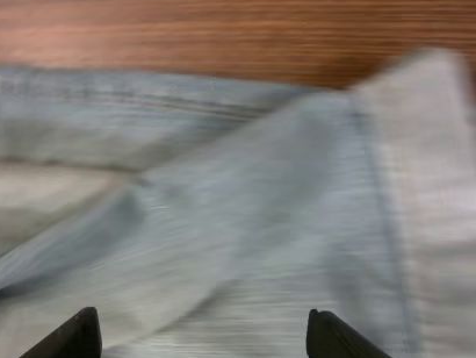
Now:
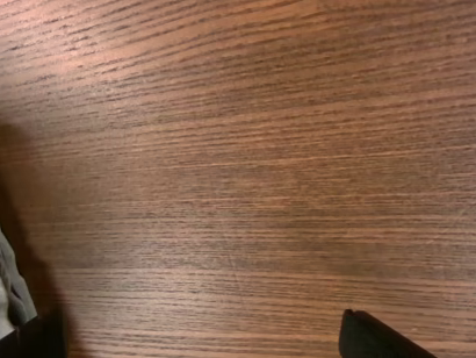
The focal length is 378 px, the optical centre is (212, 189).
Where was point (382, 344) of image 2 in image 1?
on the gripper
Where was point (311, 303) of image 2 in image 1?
out of view
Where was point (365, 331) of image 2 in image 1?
on the gripper
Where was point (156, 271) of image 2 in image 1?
out of view
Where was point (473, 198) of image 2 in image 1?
out of view
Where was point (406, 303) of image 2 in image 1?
out of view
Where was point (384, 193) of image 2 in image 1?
out of view
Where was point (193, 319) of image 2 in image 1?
out of view
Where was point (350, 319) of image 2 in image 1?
on the gripper
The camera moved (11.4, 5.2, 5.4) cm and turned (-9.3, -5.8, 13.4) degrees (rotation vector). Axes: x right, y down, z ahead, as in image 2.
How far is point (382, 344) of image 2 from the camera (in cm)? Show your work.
Same point in image 1: it moves with the camera, so can't triangulate
Depth by eye ≈ 7.4 cm
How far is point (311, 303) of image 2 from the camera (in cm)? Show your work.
Same point in image 1: out of view, so can't triangulate
Depth by eye ≈ 15.5 cm
